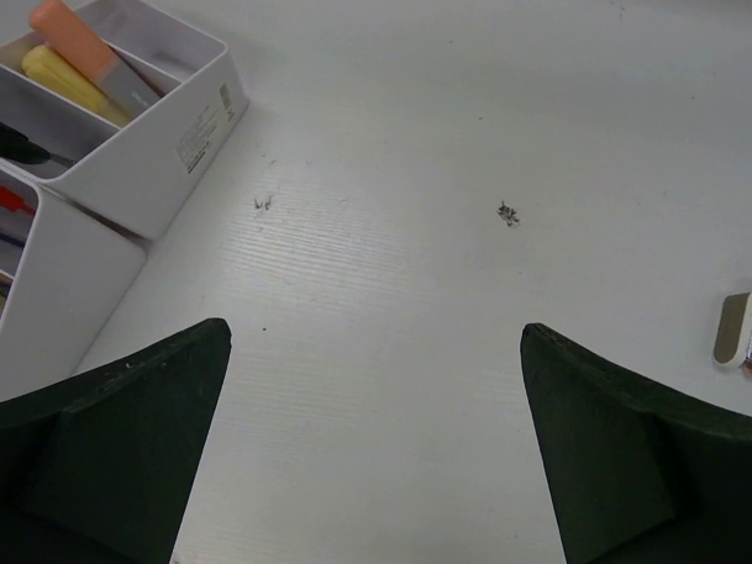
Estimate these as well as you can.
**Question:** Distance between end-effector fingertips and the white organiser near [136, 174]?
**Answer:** Approximately 23.0cm.

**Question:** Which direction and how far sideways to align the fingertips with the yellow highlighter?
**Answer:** Left 20.6cm.

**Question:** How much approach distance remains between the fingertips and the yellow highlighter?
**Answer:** Approximately 19.9cm.

